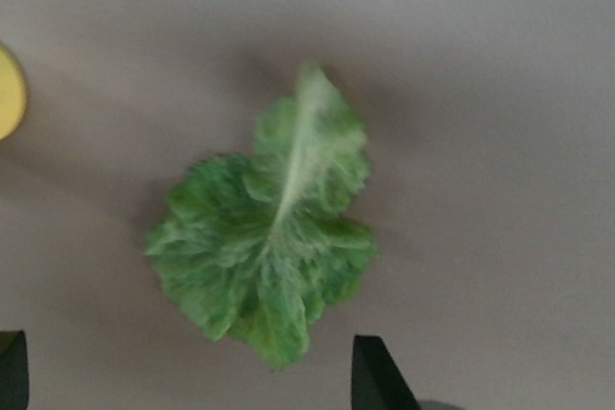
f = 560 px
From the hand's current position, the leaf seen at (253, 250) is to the right.
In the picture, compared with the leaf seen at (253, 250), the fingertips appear lower.
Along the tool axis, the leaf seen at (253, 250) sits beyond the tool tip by 13.2 cm.
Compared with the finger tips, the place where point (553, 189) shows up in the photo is higher.
